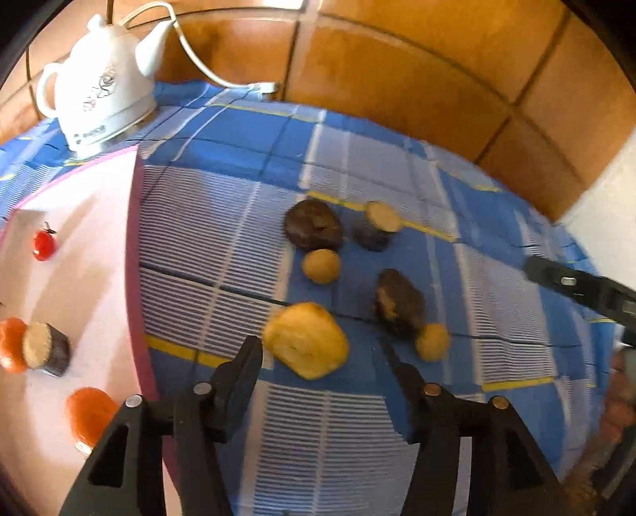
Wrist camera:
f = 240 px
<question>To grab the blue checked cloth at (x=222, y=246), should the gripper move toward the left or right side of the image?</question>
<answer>Left</answer>
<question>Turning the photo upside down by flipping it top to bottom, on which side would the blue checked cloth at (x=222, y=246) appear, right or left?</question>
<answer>Left</answer>
